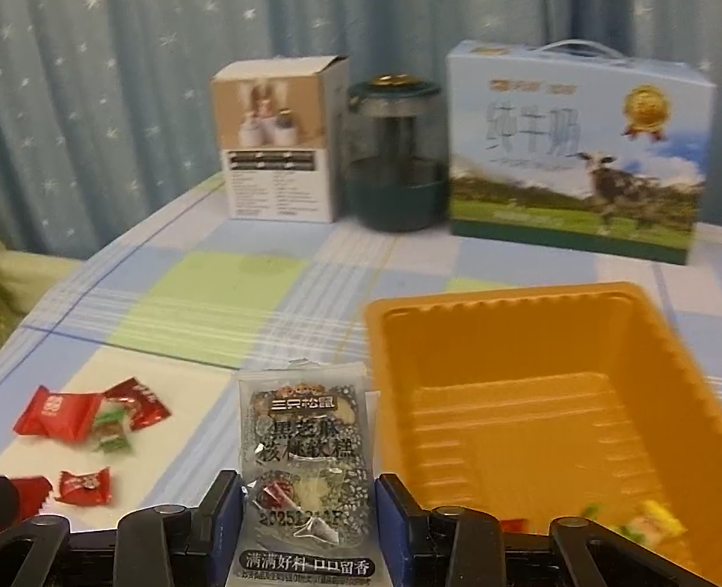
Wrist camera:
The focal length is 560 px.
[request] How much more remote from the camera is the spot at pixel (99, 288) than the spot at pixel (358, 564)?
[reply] 0.450 m.
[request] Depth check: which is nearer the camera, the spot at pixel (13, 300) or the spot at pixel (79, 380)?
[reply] The spot at pixel (79, 380).
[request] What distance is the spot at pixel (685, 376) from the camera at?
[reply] 0.315 m.
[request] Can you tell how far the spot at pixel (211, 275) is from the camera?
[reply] 0.575 m.
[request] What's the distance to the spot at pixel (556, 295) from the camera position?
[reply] 0.389 m.
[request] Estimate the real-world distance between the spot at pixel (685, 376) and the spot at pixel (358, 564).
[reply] 0.287 m.
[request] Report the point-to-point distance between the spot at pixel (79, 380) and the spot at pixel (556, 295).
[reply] 0.399 m.
